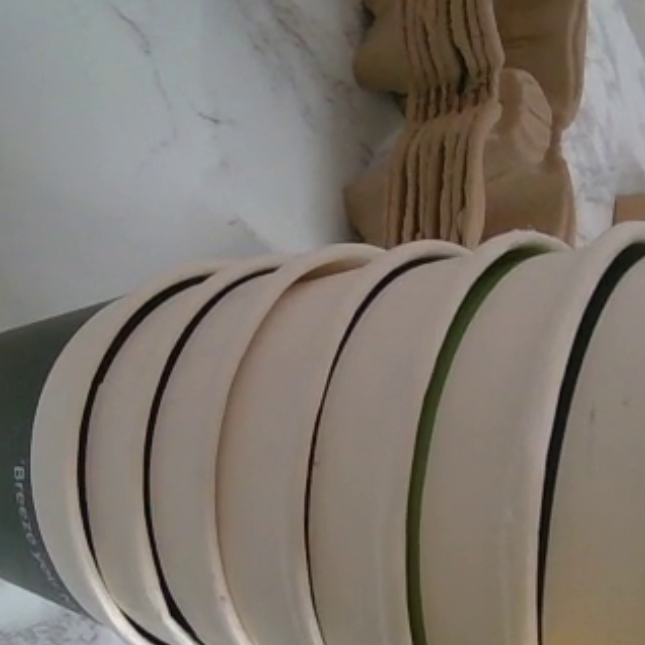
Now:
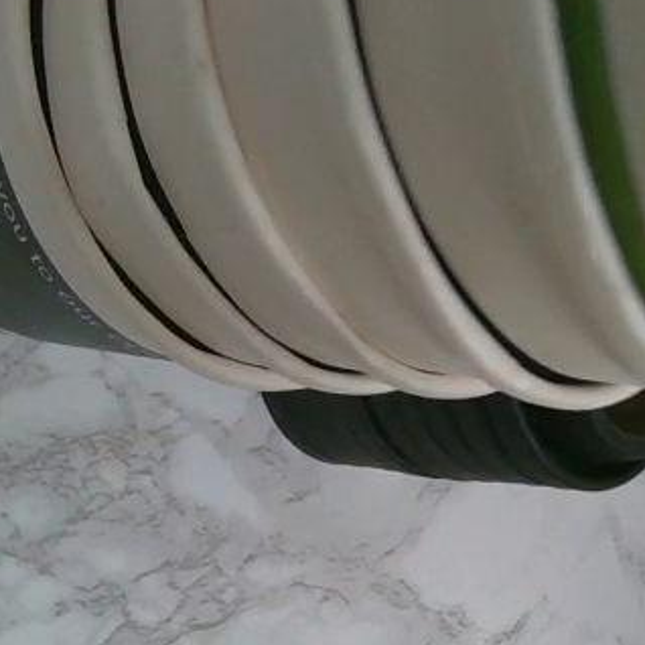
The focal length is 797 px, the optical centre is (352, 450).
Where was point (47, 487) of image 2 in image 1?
out of view
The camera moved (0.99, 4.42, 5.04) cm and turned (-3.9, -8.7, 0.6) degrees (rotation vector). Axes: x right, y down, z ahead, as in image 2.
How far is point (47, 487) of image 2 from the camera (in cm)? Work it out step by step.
Same point in image 1: out of view, so can't triangulate
Depth ≈ 21.3 cm
